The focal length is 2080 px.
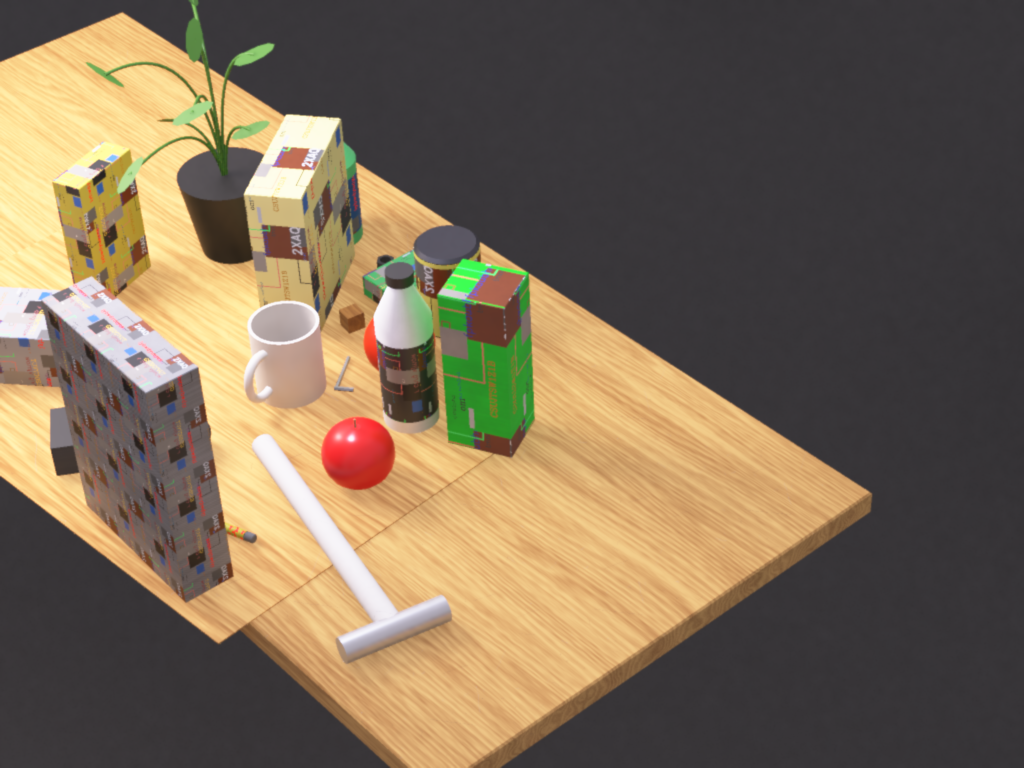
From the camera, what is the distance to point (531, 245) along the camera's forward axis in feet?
13.261

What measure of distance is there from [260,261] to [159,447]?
43.9 centimetres

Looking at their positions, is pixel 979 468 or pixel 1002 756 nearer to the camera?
pixel 1002 756

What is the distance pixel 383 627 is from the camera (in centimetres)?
195.7

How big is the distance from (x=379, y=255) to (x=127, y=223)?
29.7cm

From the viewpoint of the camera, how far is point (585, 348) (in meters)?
2.321

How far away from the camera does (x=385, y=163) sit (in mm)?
4290

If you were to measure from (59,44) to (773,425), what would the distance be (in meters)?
1.396

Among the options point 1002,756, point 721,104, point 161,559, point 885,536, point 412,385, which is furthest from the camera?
point 721,104

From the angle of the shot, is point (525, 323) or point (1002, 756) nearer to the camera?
point (525, 323)

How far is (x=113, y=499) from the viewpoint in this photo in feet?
6.780

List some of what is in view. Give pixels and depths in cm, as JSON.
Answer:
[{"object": "mug", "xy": [285, 356], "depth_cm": 221.1}, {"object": "box", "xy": [487, 357], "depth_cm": 210.4}]

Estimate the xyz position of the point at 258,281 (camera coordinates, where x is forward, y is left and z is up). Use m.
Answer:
(2.315, 0.282, 0.114)

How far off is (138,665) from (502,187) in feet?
4.630

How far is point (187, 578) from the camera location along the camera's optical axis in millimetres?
2012

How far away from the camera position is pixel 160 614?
329.2cm

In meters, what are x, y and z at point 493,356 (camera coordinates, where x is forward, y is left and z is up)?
(2.100, 0.019, 0.028)

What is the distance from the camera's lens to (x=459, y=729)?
6.203ft
